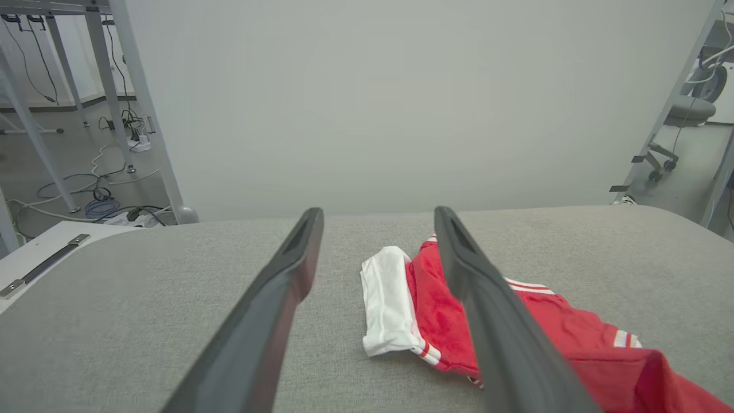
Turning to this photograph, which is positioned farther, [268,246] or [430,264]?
[268,246]

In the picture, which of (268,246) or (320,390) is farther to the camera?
(268,246)

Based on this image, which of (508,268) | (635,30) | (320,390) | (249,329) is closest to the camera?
(249,329)

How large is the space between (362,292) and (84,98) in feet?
9.793

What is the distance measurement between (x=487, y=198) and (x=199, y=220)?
724 millimetres

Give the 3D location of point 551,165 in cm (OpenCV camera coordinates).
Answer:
(47.0, -8.1, 70.2)

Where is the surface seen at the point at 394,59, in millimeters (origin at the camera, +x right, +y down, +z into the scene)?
(55, -264, 532)

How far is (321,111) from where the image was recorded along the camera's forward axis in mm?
567

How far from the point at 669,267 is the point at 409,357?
1.312ft

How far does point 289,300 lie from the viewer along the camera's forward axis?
7.3 centimetres

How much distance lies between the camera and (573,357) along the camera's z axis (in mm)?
183

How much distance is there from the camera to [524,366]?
0.177 feet

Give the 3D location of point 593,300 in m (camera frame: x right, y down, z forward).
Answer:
(0.256, 0.116, 0.305)

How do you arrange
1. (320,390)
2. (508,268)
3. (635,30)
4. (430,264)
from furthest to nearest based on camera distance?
1. (635,30)
2. (508,268)
3. (430,264)
4. (320,390)

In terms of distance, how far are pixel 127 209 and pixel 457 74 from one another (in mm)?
1223

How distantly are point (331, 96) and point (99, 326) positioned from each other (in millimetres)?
481

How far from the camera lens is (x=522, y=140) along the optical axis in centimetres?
65.5

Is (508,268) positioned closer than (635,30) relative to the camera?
Yes

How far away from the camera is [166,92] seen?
51.9 centimetres

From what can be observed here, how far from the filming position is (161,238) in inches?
15.14

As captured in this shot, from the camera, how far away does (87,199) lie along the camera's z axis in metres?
1.074

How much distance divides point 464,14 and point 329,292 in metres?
0.532

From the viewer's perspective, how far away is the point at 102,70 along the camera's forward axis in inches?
42.09
